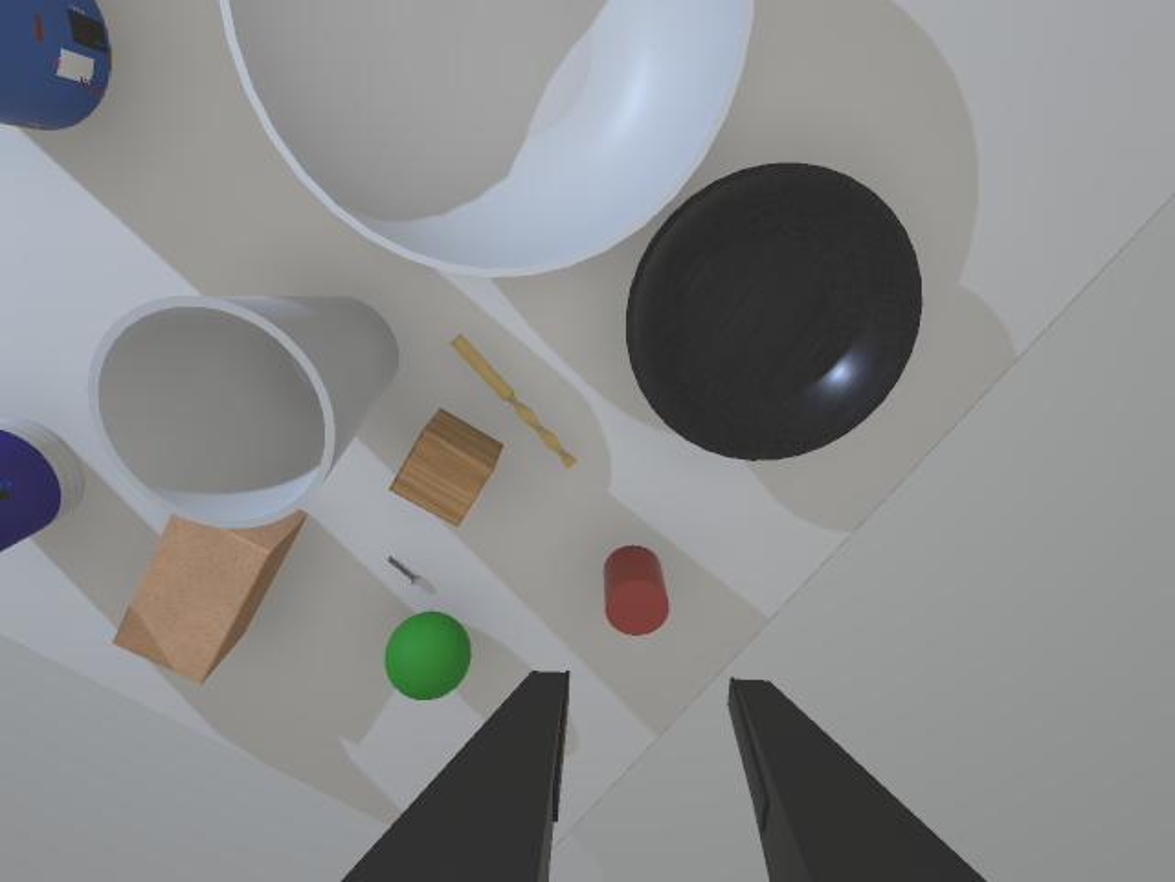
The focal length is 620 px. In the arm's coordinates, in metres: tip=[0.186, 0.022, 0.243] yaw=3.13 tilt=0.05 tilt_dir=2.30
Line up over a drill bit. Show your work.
Drill bit: at (509, 395)
Spot straight below the gripper: (613, 417)
Gap right in the picture ≈ -0.049 m
Gap up in the picture ≈ 0.010 m
Picture right, in the arm's axes = (cos(yaw), sin(yaw)) = (cos(3.13), sin(3.13)) = (-1.000, 0.012)
Picture up, in the arm's axes = (-sin(yaw), cos(yaw)) = (-0.012, -1.000)
Move = gap right × picture right + gap up × picture up = -0.049 × (-1.000, 0.012) + 0.010 × (-0.012, -1.000) = (0.049, -0.011) m
Target = tip + move = (0.186, 0.022) + (0.049, -0.011) = (0.235, 0.011) m
Distance to move = √(0.049² + (-0.011)²) = 0.050 m
Lined up before moving (within 0.02 m)? 0.050 ≥ 0.02, so no
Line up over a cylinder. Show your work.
Cylinder: at (634, 590)
Spot straight below the gripper: (613, 417)
Gap right in the picture ≈ 0.011 m
Gap up in the picture ≈ -0.075 m
Picture right, in the arm's axes = (cos(yaw), sin(yaw)) = (cos(3.13), sin(3.13)) = (-1.000, 0.012)
Picture up, in the arm's axes = (-sin(yaw), cos(yaw)) = (-0.012, -1.000)
Move = gap right × picture right + gap up × picture up = 0.011 × (-1.000, 0.012) + (-0.075) × (-0.012, -1.000) = (-0.010, 0.075) m
Target = tip + move = (0.186, 0.022) + (-0.010, 0.075) = (0.176, 0.097) m
Distance to move = √((-0.010)² + 0.075²) = 0.076 m
Lined up before moving (within 0.02 m)? 0.076 ≥ 0.02, so no
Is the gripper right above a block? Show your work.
Block: at (447, 467)
Spot straight below the gripper: (613, 417)
Gap right in the picture ≈ -0.073 m
Gap up in the picture ≈ -0.014 m
Picture right, in the arm's axes = (cos(yaw), sin(yaw)) = (cos(3.13), sin(3.13)) = (-1.000, 0.012)
Picture up, in the arm's axes = (-sin(yaw), cos(yaw)) = (-0.012, -1.000)
Move = gap right × picture right + gap up × picture up = -0.073 × (-1.000, 0.012) + (-0.014) × (-0.012, -1.000) = (0.073, 0.013) m
Target = tip + move = (0.186, 0.022) + (0.073, 0.013) = (0.259, 0.035) m
Distance to move = √(0.073² + 0.013²) = 0.074 m
Lined up (within 0.02 m)? 0.074 ≥ 0.02, so no
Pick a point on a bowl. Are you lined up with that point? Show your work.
Bowl: at (773, 311)
Spot straight below the gripper: (613, 417)
Gap right in the picture ≈ 0.069 m
Gap up in the picture ≈ 0.052 m
Picture right, in the arm's axes = (cos(yaw), sin(yaw)) = (cos(3.13), sin(3.13)) = (-1.000, 0.012)
Picture up, in the arm's axes = (-sin(yaw), cos(yaw)) = (-0.012, -1.000)
Move = gap right × picture right + gap up × picture up = 0.069 × (-1.000, 0.012) + 0.052 × (-0.012, -1.000) = (-0.070, -0.051) m
Target = tip + move = (0.186, 0.022) + (-0.070, -0.051) = (0.116, -0.029) m
Distance to move = √((-0.070)² + (-0.051)²) = 0.087 m
Lined up (within 0.02 m)? 0.087 ≥ 0.02, so no
